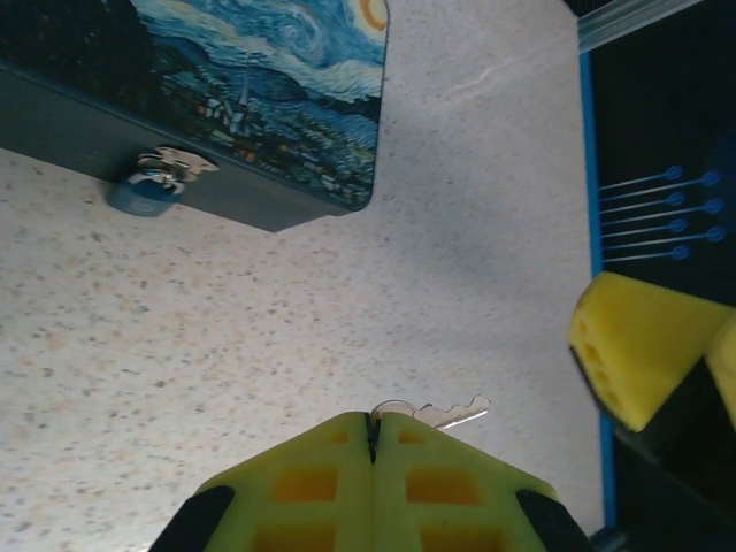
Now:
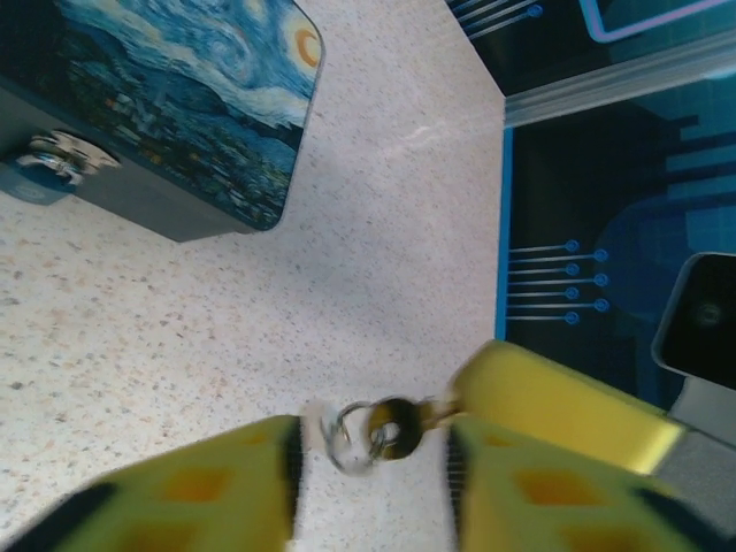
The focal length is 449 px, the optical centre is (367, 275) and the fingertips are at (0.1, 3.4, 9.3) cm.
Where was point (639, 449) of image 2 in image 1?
out of view
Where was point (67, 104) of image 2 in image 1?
[165, 118]
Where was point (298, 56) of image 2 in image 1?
[365, 23]
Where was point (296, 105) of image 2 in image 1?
[370, 75]
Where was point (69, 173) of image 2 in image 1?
[174, 183]
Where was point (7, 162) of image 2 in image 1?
[120, 183]
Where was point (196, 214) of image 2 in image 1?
[291, 204]
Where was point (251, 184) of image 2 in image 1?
[340, 166]
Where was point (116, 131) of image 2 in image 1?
[212, 137]
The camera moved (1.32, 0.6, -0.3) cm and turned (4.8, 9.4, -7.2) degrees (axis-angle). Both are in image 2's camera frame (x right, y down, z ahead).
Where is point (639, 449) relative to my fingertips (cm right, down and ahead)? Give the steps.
In image 1: out of view, so can't triangulate
Estimated depth ≈ 8.3 cm
Right of the camera = (x - centre x) × depth / focal length = (639 - 367) × 8.3 / 449 = 5.0 cm
Down from the camera = (y - centre y) × depth / focal length = (449 - 275) × 8.3 / 449 = 3.2 cm
From the fingertips = (right, down, depth) - fingertips = (5.0, 3.2, 8.3) - (0.1, 3.4, 9.3) = (4.9, -0.2, -1.0) cm
If I closed now, would that point be between the fingertips? maybe
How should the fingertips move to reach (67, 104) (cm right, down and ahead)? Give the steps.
In image 1: (165, 118)
Lens distortion: small, but the parallax is too slight for a reliable depth
Estimated depth ≈ 14.8 cm
Right of the camera ≈ -10.1 cm
Down from the camera ≈ -5.7 cm
From the fingertips = (right, down, depth) - fingertips = (-10.1, -5.7, 14.8) - (0.1, 3.4, 9.3) = (-10.2, -9.1, 5.5) cm
If I closed now, would that point be between the fingertips? no
